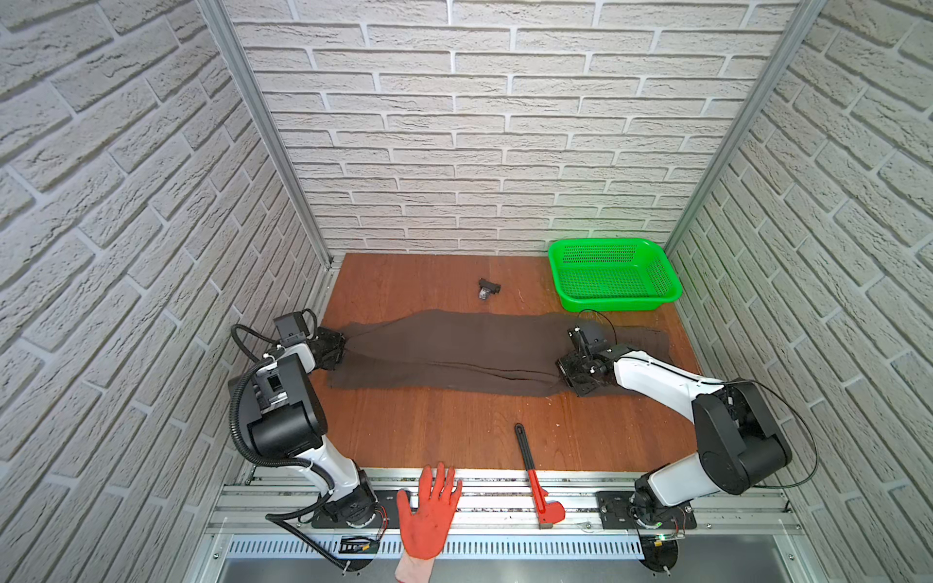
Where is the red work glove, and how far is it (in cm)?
(430, 525), 71.8 cm
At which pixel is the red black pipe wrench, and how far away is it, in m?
(548, 513), 0.743 m
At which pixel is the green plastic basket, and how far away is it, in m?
(629, 274), 1.219 m
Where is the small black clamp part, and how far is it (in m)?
(486, 288), 1.139 m
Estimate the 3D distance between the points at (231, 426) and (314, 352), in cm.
30.2
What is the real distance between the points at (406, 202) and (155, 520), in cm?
90.5
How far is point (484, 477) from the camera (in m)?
0.83
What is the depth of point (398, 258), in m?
1.25
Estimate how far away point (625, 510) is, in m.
0.75
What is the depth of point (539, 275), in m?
1.21
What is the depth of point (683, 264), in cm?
117.9
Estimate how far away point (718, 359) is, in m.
1.00
